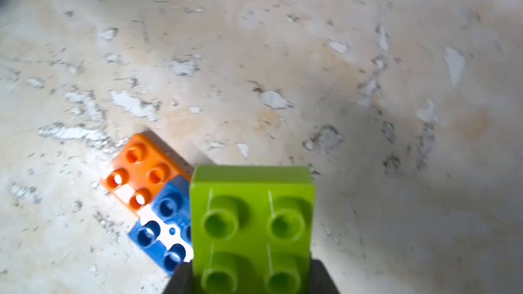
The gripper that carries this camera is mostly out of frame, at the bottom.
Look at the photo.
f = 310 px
1. I need to know whether the blue brick at (162, 229) is less than 10 centimetres from the hand's fingertips.
yes
